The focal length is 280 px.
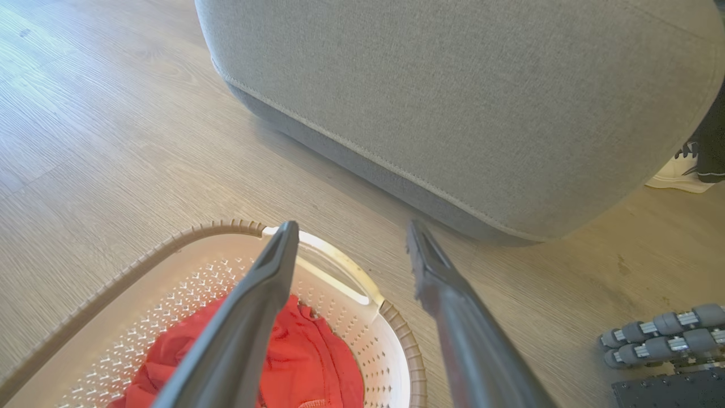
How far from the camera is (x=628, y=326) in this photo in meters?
0.29

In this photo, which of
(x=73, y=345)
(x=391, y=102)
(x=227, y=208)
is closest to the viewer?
(x=73, y=345)

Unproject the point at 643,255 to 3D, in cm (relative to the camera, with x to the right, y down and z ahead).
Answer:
(52.7, 11.2, 49.3)

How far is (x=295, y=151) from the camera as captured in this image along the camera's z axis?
50.5 centimetres

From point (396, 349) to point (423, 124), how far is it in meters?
0.21

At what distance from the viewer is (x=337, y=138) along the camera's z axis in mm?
363

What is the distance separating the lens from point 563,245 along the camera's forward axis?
1.566 ft

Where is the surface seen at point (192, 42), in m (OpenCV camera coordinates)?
(-0.406, -0.371, 0.656)

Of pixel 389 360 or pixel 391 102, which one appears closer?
pixel 389 360

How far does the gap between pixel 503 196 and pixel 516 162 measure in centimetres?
4.5

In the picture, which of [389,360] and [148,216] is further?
[148,216]

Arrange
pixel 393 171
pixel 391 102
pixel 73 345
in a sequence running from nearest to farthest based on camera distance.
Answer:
pixel 73 345, pixel 391 102, pixel 393 171

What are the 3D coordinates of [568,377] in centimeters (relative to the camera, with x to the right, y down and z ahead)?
(26.9, 23.5, 34.5)

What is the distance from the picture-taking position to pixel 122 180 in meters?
0.41

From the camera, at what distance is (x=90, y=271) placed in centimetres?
32.9

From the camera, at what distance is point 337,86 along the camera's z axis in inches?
12.18

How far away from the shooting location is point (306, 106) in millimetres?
356

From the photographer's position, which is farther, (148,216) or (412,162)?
(148,216)

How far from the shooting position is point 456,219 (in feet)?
1.19

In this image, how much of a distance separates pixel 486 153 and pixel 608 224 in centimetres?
45.6

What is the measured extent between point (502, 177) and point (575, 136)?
0.07 m

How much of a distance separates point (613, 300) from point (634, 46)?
426 mm

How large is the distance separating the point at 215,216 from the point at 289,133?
0.17m
